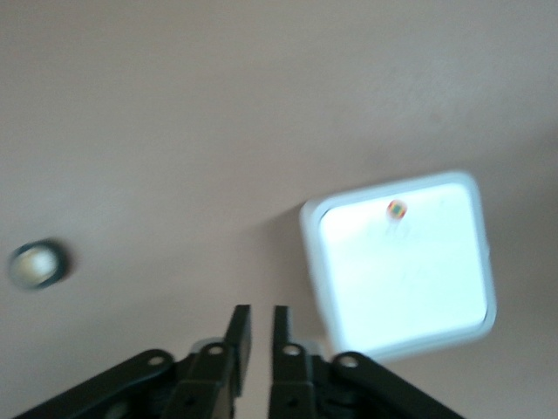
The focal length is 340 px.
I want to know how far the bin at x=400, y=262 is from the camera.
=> That's 35.7 cm.
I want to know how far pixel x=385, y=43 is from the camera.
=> That's 38.6 cm.
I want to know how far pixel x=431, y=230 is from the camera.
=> That's 35.6 cm.
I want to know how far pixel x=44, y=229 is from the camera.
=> That's 38.2 cm.
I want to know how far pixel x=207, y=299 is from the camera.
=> That's 40.1 cm.
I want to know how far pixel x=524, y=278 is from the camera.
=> That's 42.3 cm.
